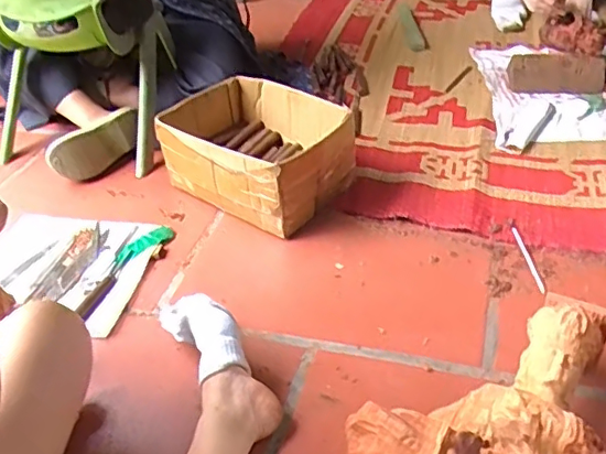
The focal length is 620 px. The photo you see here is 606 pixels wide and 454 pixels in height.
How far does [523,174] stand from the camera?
3.882 feet

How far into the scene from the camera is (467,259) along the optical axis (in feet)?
3.357

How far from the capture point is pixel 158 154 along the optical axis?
130.5 centimetres

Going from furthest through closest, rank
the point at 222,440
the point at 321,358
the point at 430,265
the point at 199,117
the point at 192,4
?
1. the point at 192,4
2. the point at 199,117
3. the point at 430,265
4. the point at 321,358
5. the point at 222,440

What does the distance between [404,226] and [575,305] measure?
1.225 feet

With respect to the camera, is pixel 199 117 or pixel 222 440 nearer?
pixel 222 440

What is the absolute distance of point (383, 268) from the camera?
102.3 centimetres

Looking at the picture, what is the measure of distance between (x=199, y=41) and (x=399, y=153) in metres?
0.518

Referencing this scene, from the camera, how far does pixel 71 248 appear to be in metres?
1.139

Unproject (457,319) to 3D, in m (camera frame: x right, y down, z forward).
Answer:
(0.231, 0.137, 0.920)

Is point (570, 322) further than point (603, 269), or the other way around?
point (603, 269)

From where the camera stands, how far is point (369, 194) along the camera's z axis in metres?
1.166

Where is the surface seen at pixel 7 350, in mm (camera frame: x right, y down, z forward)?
(-306, 128, 639)

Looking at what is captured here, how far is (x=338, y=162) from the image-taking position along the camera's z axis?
1.102 meters

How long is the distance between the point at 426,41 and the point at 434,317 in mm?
1012

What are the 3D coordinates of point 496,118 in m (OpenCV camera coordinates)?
(0.416, -0.234, 1.329)

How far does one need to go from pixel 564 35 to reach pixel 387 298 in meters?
0.935

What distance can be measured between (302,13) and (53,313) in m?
1.471

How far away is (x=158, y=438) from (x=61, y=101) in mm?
904

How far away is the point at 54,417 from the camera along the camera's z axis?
2.160 feet

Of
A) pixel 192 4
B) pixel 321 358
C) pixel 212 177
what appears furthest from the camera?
pixel 192 4

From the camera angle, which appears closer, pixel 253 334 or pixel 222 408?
pixel 222 408

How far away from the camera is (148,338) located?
0.952 m
